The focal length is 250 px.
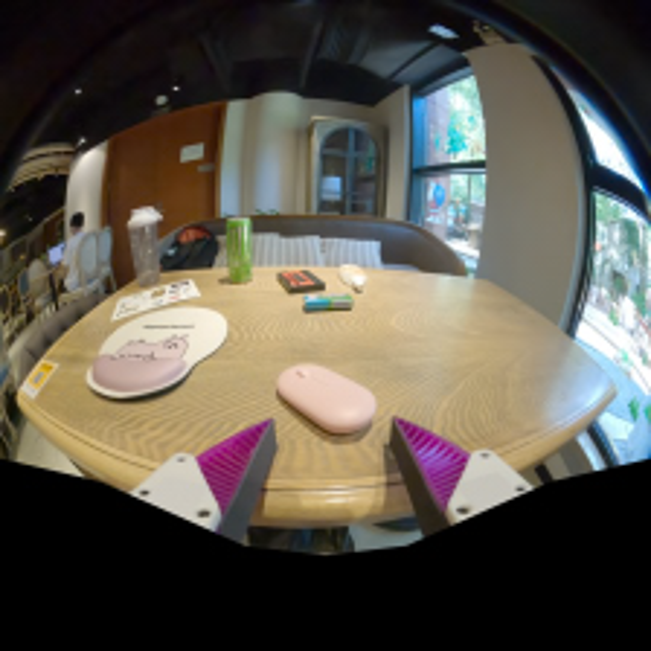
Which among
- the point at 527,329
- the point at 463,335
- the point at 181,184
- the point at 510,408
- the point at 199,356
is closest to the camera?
the point at 510,408

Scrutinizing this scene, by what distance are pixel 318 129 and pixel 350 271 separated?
7.883 feet

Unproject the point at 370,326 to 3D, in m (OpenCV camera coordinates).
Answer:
(0.069, 0.003, 0.388)

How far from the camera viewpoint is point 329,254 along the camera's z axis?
4.459 feet

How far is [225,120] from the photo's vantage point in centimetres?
207.9

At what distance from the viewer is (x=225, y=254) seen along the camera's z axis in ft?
4.72

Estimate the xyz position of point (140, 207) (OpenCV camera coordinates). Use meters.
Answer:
(-2.399, -1.517, 2.343)

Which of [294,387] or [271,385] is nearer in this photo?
[294,387]

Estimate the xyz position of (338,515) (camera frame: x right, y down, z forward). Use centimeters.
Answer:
(0.9, 13.4, 14.0)

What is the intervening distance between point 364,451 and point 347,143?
2.86 meters

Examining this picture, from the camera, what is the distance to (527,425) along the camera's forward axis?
0.625ft

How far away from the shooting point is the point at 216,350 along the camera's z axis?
1.022 feet

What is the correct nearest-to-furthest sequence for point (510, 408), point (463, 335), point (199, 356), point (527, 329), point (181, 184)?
point (510, 408) < point (199, 356) < point (463, 335) < point (527, 329) < point (181, 184)

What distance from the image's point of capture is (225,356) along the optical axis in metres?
0.30

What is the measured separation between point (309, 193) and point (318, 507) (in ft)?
9.12

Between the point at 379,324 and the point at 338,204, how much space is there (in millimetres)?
2407

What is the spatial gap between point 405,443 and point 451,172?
2150 mm

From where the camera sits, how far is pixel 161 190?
2349mm

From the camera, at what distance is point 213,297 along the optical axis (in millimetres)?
476

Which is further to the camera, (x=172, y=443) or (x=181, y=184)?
(x=181, y=184)

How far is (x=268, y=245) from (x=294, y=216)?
13.92 inches

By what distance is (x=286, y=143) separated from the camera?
93.40 inches

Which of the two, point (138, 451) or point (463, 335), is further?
point (463, 335)
